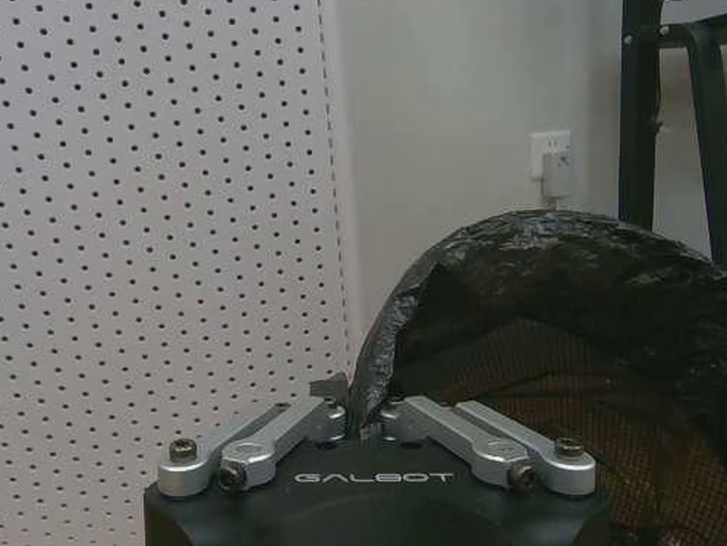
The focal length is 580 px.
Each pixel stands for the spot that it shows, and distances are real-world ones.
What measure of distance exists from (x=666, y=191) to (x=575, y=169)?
21.3cm

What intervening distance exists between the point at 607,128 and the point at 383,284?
52.1cm

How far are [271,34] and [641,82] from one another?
0.75 m

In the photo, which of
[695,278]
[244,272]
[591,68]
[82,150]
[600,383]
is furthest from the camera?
[591,68]

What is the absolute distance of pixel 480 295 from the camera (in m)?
0.26

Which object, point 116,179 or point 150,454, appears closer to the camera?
point 116,179

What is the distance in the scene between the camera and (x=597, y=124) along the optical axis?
110.7 centimetres

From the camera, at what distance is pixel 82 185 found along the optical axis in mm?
420

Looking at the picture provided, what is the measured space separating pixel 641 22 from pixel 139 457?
3.121ft

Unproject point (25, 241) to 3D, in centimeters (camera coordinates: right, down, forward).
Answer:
(-25.6, -2.4, 41.8)

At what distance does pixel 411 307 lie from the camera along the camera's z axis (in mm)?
235

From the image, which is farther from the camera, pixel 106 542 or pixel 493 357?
pixel 106 542

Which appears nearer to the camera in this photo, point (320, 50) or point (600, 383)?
point (600, 383)

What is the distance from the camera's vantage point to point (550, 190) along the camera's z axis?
3.569 ft

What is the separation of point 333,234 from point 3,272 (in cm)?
25.8

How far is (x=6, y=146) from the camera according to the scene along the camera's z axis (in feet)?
1.31

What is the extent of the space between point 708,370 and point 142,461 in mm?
417

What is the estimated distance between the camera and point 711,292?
264 millimetres

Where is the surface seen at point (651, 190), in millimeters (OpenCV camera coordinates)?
(489, -141, 1008)

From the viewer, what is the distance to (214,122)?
43.7 cm

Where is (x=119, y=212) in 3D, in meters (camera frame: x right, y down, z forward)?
(-0.188, -0.047, 0.431)

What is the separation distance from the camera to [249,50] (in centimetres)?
43.2

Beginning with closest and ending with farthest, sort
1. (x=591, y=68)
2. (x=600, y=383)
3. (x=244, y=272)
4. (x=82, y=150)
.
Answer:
(x=600, y=383) → (x=82, y=150) → (x=244, y=272) → (x=591, y=68)
